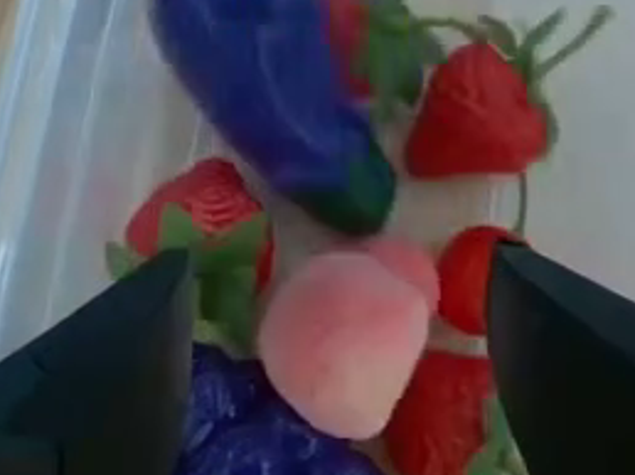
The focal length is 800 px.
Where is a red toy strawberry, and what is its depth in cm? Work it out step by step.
Position in the image: (483, 131)
Endpoints: (444, 61), (550, 108)
Span in pixels = √((550 − 444)² + (108 − 61)²) = 116 px
Real span ≈ 2.5 cm
Distance from the camera = focal length × real span / span in pixels = 800 × 2.5 / 116 = 17.2 cm
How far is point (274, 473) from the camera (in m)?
0.14
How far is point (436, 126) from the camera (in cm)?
17.3
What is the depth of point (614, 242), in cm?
19.4
